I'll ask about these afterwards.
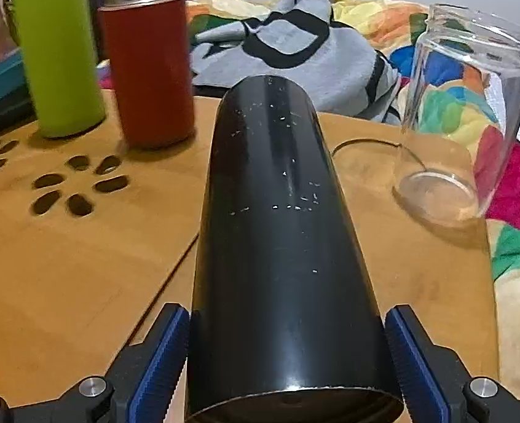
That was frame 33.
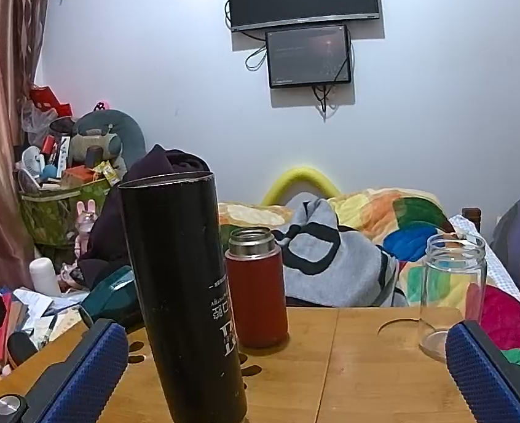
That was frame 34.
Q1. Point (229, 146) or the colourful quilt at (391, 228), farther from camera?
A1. point (229, 146)

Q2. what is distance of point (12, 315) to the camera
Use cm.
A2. 79.3

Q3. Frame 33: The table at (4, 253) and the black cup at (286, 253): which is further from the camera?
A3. table

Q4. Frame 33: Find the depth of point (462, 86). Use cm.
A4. 15.7

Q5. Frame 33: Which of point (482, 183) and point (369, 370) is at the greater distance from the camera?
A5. point (482, 183)

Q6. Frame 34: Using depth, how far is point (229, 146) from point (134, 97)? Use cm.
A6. 64.1

